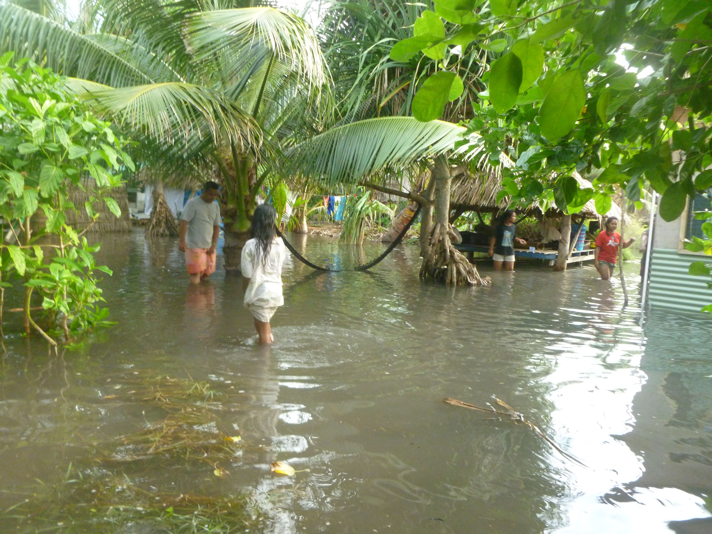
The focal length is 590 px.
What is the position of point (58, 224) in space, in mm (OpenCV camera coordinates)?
(-2484, -355, 4879)

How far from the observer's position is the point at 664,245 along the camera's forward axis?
25.4ft

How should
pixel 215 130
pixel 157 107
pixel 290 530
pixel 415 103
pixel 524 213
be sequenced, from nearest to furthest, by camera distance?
pixel 415 103 < pixel 290 530 < pixel 157 107 < pixel 215 130 < pixel 524 213

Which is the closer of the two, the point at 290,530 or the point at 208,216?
the point at 290,530

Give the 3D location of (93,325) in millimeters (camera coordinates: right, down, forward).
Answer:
(-2776, 621, 6180)

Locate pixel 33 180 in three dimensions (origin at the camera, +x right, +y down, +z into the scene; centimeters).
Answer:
(-261, -70, 474)

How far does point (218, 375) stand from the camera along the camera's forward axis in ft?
16.1

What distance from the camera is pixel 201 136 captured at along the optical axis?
8734 mm

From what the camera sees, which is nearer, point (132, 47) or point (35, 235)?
point (35, 235)

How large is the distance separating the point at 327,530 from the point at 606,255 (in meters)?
10.4

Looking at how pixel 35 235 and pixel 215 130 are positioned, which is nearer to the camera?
pixel 35 235

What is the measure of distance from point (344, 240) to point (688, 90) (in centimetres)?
1837

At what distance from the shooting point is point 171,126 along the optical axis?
25.6ft

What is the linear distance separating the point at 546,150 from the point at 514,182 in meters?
0.30

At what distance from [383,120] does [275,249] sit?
383 centimetres

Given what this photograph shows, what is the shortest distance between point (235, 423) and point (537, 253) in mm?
12319

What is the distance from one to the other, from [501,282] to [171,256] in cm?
748

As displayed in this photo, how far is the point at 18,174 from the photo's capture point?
173 inches

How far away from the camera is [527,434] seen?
156 inches

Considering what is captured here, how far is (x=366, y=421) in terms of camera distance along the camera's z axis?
407cm

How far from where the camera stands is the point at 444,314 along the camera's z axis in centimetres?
817

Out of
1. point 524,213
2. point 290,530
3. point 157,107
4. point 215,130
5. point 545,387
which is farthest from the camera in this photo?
point 524,213

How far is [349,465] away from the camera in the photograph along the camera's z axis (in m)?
3.42
